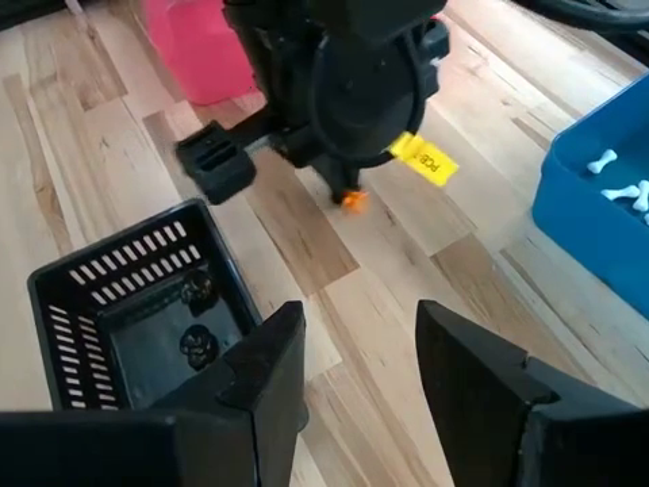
I'm checking: the spot at pixel <618, 317> further than 10 centimetres from the camera? Yes or no? -> Yes
I'm checking: the spot at pixel <303, 131> further than 60 centimetres from the camera? Yes or no? -> No
I'm checking: the spot at pixel <499, 227> further than 70 centimetres from the camera? Yes or no? -> No
I'm checking: the spot at pixel <380, 319> further than 20 centimetres from the camera? Yes or no? -> Yes
I'm checking: the spot at pixel <407, 374> further than 20 centimetres from the camera? Yes or no? -> Yes
I'm checking: the spot at pixel <438, 413> further than 20 centimetres from the camera? Yes or no? -> No
If I'm looking through this camera, how far away is the spot at pixel <601, 352>? (Unit: cm) -> 26.6
If you stretched a string from the spot at pixel <303, 131> straight to the spot at pixel <499, 227>, how long would it be? (Unit: cm) -> 15.8
